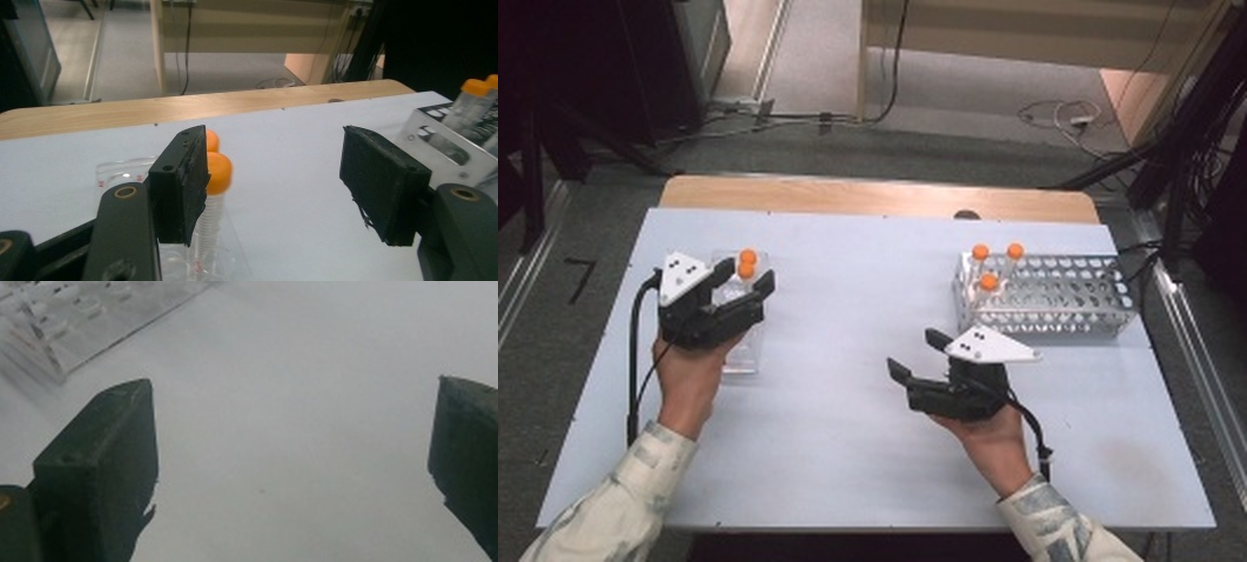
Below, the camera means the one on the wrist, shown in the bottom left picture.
Input: From the camera, how far is point 138,396? Reply in plain English.
Output: 9.3 centimeters, roughly.
Input: Point 482,469 or point 209,469: which one is nearer the camera? Reply in plain English.
Output: It looks like point 482,469 is nearer.
Input: Tell me how far into the scene point 407,292 sits, measured from the camera. Reply in plain English.
Output: 31.6 centimeters.
